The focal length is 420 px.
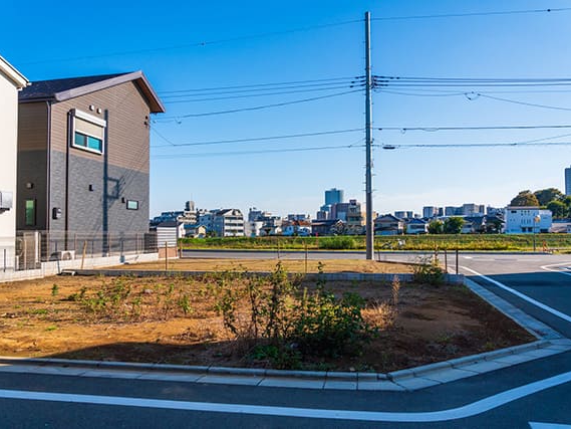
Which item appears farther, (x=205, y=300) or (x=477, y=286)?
(x=477, y=286)

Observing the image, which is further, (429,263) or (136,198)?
(136,198)

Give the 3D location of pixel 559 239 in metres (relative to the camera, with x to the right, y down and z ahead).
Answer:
(27.93, 2.57, 43.09)

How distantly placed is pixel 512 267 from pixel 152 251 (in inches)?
719

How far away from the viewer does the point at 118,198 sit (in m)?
22.3

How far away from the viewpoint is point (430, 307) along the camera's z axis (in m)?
9.28

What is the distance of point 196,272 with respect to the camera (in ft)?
49.5

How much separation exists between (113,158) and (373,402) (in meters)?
20.7

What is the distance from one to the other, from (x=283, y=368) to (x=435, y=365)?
199cm

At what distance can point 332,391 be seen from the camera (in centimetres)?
476

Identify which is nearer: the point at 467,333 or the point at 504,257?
the point at 467,333

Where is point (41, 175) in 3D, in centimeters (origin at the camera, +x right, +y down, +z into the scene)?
(-1020, -163, 1772)

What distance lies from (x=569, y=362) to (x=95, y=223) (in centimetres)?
1969

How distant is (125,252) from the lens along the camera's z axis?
72.8 ft

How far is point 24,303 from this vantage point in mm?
10304

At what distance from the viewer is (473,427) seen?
3804mm

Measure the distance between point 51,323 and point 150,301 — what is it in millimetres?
2406

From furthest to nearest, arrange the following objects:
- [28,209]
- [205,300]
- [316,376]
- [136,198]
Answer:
1. [136,198]
2. [28,209]
3. [205,300]
4. [316,376]

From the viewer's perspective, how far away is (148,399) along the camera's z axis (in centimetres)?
455

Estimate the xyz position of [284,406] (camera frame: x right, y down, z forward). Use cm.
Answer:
(-1, 196, 433)

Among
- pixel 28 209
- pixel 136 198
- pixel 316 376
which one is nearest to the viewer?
pixel 316 376

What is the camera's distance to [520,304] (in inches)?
404

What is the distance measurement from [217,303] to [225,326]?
105 inches
